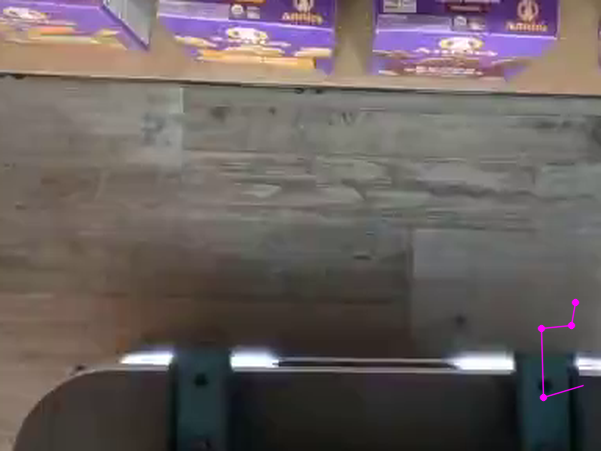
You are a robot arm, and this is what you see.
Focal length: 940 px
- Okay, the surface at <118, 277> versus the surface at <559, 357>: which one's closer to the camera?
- the surface at <559, 357>
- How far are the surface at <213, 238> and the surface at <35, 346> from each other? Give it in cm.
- ~22.6 cm
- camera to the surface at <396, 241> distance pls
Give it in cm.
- The camera is 101.4 cm from the surface at <396, 241>.
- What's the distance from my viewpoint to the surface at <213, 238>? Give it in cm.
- Roughly 102.0 cm.
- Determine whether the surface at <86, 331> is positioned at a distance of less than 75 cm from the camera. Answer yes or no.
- no
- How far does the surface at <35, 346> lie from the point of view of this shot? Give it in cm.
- Estimated at 102.7 cm.
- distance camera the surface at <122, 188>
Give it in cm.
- The camera is 102.2 cm from the surface at <122, 188>.
